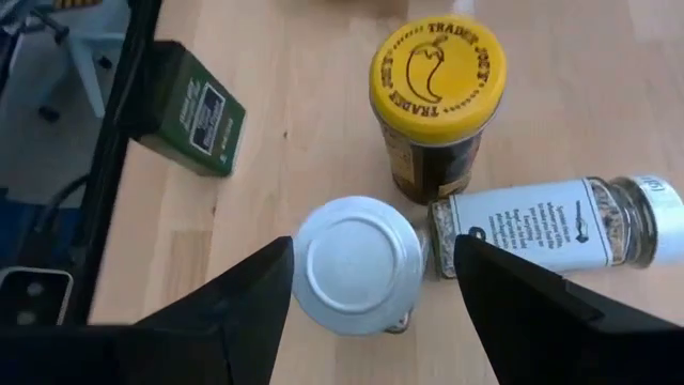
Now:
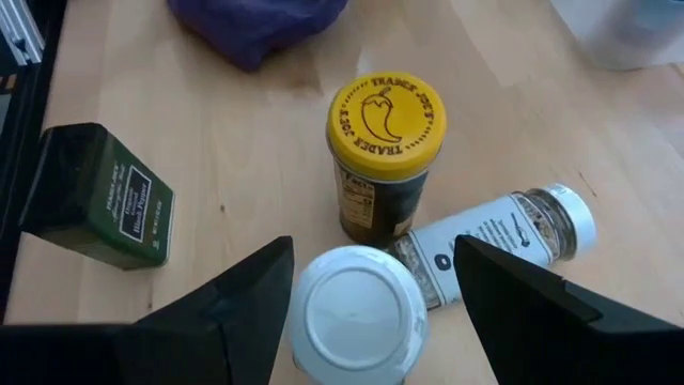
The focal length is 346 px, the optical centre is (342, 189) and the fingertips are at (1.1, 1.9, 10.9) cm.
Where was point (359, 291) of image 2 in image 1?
[360, 242]
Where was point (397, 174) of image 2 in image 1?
[431, 138]
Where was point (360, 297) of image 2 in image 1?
[359, 248]
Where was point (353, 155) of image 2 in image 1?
[385, 109]
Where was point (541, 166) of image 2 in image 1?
[654, 148]
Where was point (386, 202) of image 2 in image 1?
[424, 162]
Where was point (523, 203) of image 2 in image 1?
[597, 193]
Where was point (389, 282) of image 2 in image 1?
[391, 240]
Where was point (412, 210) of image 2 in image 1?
[460, 173]
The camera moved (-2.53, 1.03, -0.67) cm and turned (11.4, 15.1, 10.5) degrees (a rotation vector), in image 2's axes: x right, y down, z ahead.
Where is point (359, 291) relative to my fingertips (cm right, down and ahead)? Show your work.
In image 1: (360, 242)
Lens distortion: small
Without the rotation = (360, 242) rotated by (-11.4, -15.1, -10.5) degrees = (283, 322)
Shift in x = 283 - 359 = -76 px
Pixels from centre = 283 - 342 = -59 px
Depth = (focal length * move right - pixels from centre * move ahead) / shift = (346 * (-2.53) - (-59) * (-0.67)) / (-76) = (-875.38 - 39.53) / (-76) = -914.91 / (-76) = 12.0 cm
Right of the camera = (x - centre x) * depth / focal length = (359 - 342) * 12.0 / 346 = 0.6 cm
Down from the camera = (y - centre y) * depth / focal length = (291 - 189) * 12.0 / 346 = 3.5 cm
From the fingertips = (right, down, depth) - fingertips = (0.6, 3.5, 12.0) - (1.1, 1.9, 10.9) = (-0.5, 1.6, 1.1) cm
Between the fingers? no
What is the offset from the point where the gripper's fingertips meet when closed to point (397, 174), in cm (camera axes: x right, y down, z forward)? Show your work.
In image 1: (431, 138)
Lens distortion: small
Without the rotation = (431, 138) rotated by (-11.4, -15.1, -10.5) degrees = (334, 201)
Shift in x = 334 - 397 = -63 px
Pixels from centre = 334 - 342 = -8 px
Depth = (focal length * move right - pixels from centre * move ahead) / shift = (346 * (-2.53) - (-8) * (-0.67)) / (-63) = (-875.38 - 5.36) / (-63) = -880.74 / (-63) = 14.0 cm
Right of the camera = (x - centre x) * depth / focal length = (397 - 342) * 14.0 / 346 = 2.2 cm
Down from the camera = (y - centre y) * depth / focal length = (174 - 189) * 14.0 / 346 = -0.6 cm
From the fingertips = (right, down, depth) - fingertips = (2.2, -0.6, 14.0) - (1.1, 1.9, 10.9) = (1.1, -2.5, 3.1) cm
Between the fingers? no
